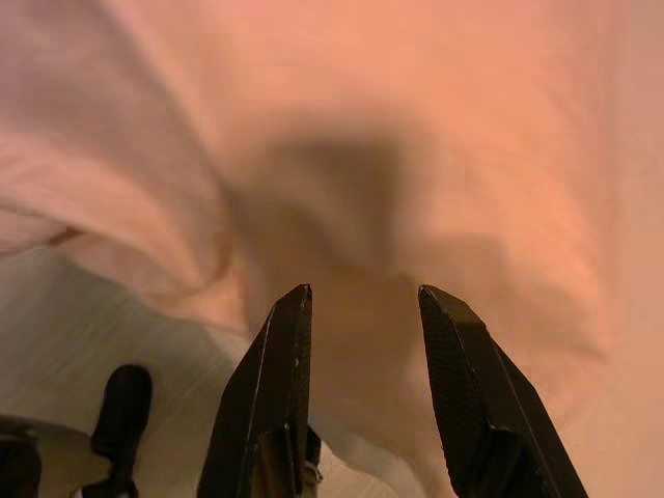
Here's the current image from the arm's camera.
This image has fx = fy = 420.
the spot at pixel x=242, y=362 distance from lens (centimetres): 8.2
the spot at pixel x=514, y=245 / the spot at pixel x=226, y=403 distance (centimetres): 8.9
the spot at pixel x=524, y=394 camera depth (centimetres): 7.5
